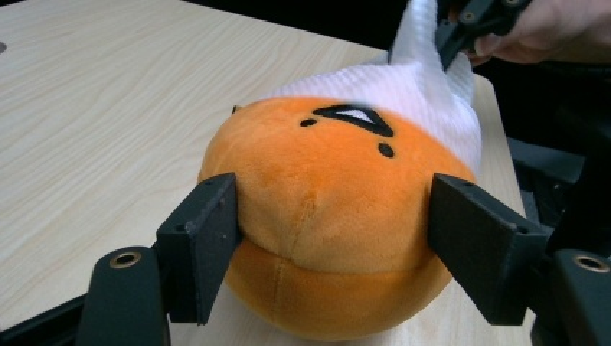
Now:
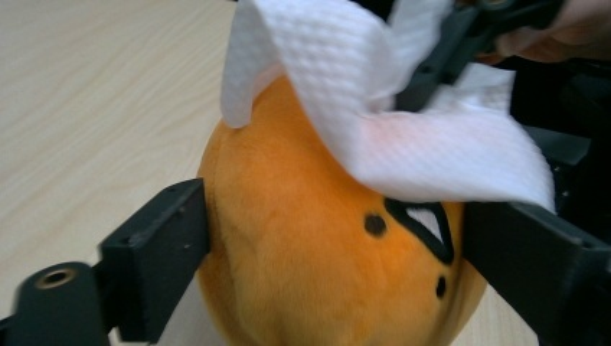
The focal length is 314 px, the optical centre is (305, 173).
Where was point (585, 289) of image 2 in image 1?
on the gripper
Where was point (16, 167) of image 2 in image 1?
[66, 170]
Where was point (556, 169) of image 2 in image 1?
[556, 186]
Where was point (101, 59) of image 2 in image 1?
[135, 70]
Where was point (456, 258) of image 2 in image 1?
on the gripper
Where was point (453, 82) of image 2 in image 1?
moved
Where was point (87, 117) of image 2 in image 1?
[127, 124]
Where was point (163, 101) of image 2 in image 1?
[197, 111]
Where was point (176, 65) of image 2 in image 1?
[206, 77]
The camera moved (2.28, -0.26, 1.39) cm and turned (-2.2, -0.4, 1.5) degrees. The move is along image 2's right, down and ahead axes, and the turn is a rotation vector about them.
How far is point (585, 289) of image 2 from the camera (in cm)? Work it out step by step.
Match in image 1: it moves with the camera, so can't triangulate
Depth by eye ~ 6.0 cm
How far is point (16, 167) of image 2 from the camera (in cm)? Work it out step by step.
Match in image 1: (66, 170)
Lens distortion: small
Corrected for the turn = (66, 170) rotated by (2.2, 0.4, -1.5) degrees = (69, 164)
Parallax in x = 69 - 16 = 53 px
Pixels from centre = 69 - 305 = -236 px
Depth = (focal length * move right - pixels from centre * move ahead) / parallax = (314 * 2.28 - (-236) * 1.39) / 53 = (715.92 - (-328.04)) / 53 = 1043.96 / 53 = 19.7 cm
